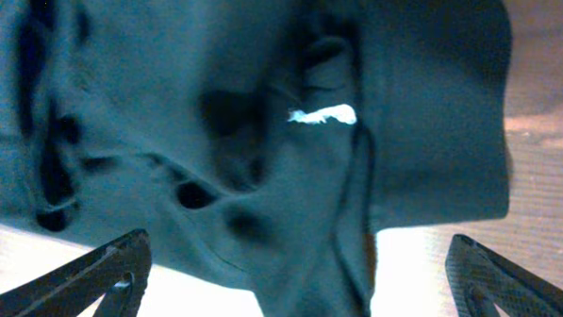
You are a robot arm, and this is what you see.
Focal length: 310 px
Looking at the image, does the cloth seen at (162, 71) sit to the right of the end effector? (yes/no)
no

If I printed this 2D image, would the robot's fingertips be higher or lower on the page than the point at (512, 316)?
higher

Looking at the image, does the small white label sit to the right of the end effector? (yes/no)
yes

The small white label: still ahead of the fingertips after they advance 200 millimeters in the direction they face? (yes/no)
no

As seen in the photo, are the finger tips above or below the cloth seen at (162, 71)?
below

